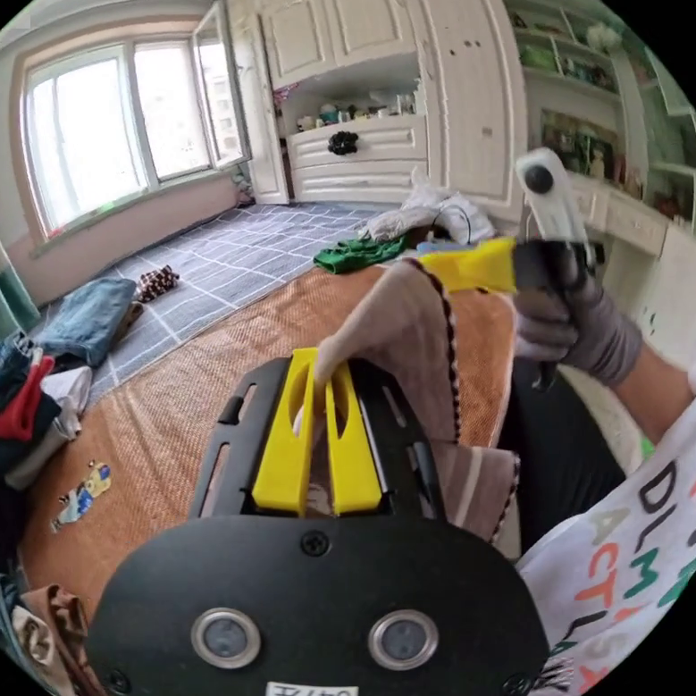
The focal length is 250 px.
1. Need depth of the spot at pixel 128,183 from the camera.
186.2 cm
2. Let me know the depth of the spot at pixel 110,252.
176.8 cm
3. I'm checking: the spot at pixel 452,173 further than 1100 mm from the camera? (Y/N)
Y
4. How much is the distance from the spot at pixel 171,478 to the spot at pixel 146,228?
294.5 cm
